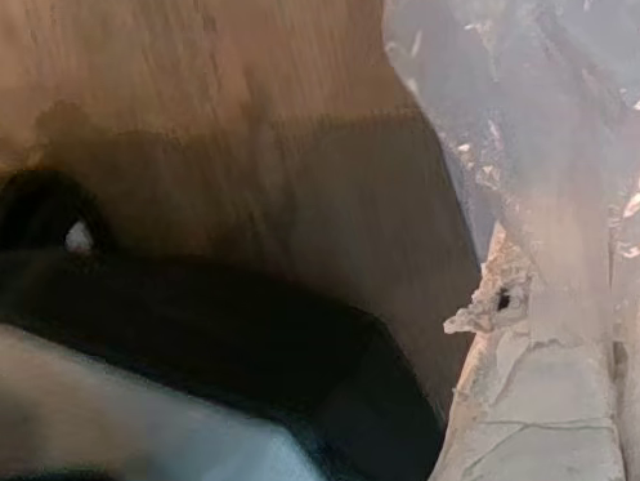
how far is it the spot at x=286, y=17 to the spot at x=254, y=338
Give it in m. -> 0.231 metres.
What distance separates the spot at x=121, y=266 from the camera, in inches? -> 20.7 inches.
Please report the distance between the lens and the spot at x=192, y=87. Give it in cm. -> 65.3 centimetres.
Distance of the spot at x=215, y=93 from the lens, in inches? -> 25.6 inches.
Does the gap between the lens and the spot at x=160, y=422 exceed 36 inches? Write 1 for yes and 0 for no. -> 0
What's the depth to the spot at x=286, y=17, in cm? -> 61.0 centimetres.
